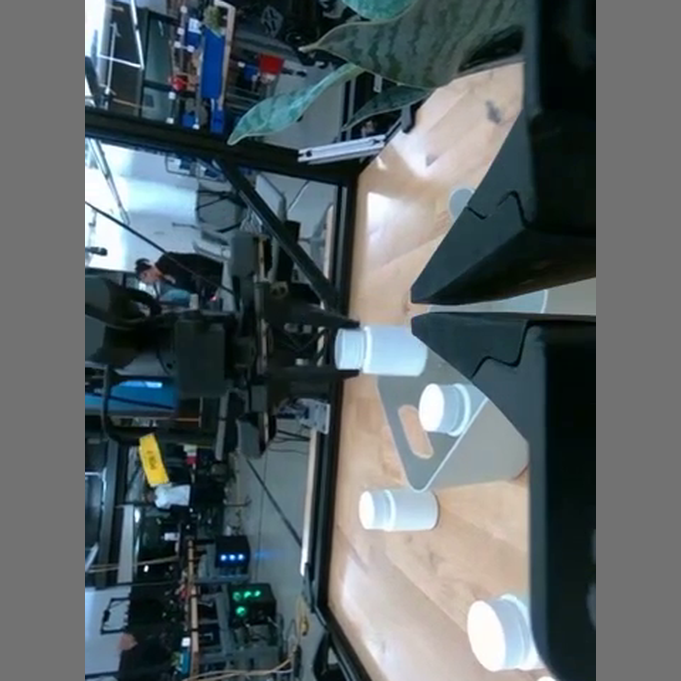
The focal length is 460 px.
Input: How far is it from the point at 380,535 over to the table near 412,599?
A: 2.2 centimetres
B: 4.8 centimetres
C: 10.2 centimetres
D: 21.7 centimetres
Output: C
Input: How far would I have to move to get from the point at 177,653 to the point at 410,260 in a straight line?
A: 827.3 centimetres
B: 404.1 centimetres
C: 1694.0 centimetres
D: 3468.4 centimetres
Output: B
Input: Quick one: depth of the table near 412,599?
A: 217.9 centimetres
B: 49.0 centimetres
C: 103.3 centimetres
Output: B
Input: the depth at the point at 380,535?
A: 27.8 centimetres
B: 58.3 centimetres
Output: B
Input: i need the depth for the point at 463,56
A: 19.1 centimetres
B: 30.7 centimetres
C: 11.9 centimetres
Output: A
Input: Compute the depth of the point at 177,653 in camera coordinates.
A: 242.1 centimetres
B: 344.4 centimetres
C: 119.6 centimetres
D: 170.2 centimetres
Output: B
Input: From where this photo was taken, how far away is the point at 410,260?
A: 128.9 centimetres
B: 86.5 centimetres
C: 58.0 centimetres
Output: C
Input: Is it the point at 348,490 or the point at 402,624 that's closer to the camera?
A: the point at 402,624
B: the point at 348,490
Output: A
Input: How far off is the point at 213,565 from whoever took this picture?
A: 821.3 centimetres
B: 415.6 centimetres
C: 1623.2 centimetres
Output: B
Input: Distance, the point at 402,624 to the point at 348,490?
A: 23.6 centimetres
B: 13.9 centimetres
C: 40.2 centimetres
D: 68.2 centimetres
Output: A
